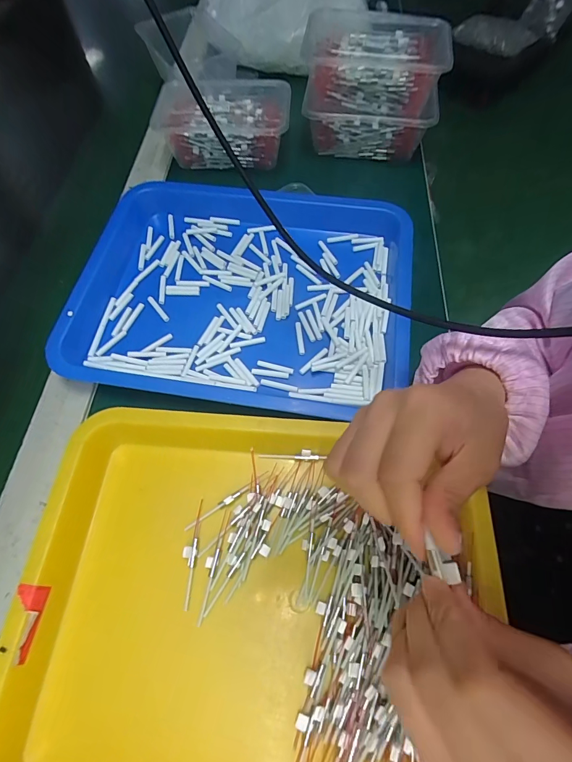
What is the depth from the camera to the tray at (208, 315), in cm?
39.0
